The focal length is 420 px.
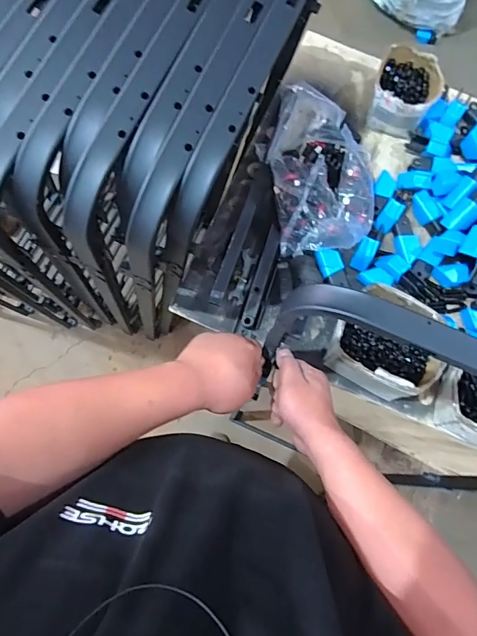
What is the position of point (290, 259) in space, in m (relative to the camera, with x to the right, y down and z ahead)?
(0.086, -0.097, 0.694)

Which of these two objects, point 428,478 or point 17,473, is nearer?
point 17,473

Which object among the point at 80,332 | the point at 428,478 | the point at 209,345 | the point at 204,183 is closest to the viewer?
the point at 204,183

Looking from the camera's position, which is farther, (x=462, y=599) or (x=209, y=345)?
(x=209, y=345)

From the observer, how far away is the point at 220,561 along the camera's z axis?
278 mm

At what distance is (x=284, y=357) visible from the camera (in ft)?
1.744

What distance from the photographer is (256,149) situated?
74.4cm

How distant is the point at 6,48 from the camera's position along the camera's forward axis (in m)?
0.446

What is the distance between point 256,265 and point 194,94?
0.308m

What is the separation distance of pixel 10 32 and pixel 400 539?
651 mm

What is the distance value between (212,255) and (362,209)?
0.840 ft

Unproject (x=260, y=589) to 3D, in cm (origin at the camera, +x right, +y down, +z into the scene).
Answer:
(1.4, 17.6, 27.0)

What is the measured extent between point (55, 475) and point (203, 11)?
494mm

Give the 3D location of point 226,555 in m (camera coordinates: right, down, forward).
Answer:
(-0.008, 0.163, 0.285)

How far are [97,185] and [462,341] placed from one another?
14.75 inches

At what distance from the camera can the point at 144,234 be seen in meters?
0.432

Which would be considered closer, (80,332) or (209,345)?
(209,345)

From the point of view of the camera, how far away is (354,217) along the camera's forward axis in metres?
0.683

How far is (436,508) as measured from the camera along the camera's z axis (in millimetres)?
1291

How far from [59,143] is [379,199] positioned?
50.7 centimetres

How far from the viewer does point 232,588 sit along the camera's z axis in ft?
0.870

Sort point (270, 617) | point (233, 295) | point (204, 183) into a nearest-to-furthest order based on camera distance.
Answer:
1. point (270, 617)
2. point (204, 183)
3. point (233, 295)

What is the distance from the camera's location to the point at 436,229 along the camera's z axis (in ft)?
2.305
